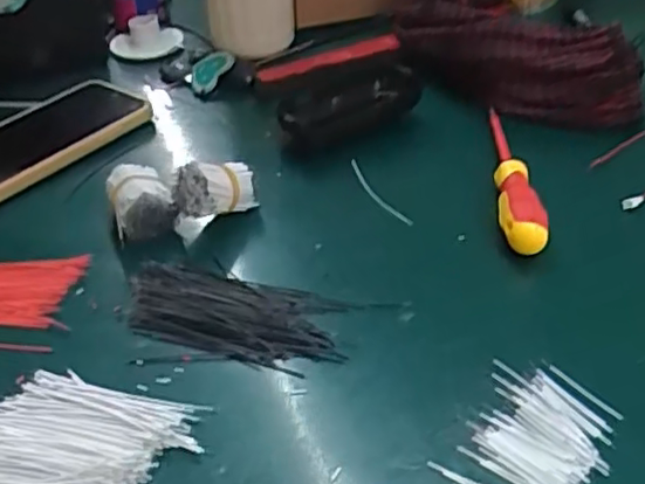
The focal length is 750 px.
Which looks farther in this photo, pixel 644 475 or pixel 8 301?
pixel 8 301

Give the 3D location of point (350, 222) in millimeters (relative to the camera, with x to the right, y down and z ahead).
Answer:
(17, -12, 467)

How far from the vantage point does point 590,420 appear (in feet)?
1.112

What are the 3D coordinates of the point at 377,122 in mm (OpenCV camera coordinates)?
(40, -88, 554)

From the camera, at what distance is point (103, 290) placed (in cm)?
41.7

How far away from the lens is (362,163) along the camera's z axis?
52.5cm

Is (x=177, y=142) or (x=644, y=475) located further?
(x=177, y=142)

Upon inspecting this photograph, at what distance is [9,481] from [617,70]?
47.6cm

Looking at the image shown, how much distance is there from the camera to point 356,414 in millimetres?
343

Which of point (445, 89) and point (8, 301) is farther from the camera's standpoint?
point (445, 89)

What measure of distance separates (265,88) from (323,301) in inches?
9.63

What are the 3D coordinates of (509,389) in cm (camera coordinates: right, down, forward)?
(8.7, 7.0, 35.3)

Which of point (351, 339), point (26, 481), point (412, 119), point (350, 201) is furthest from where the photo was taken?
point (412, 119)

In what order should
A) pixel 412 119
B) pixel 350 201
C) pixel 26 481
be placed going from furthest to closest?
pixel 412 119 > pixel 350 201 > pixel 26 481

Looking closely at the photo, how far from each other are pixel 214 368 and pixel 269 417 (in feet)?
0.146

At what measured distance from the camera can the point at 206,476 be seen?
319 mm

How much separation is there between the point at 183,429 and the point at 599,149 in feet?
1.161

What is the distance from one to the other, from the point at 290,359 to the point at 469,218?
155 mm

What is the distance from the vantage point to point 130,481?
31.1 centimetres

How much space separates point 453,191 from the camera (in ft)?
1.591

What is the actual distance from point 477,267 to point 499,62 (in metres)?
0.196

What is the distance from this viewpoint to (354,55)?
24.10 inches

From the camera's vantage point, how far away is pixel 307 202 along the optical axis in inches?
19.29
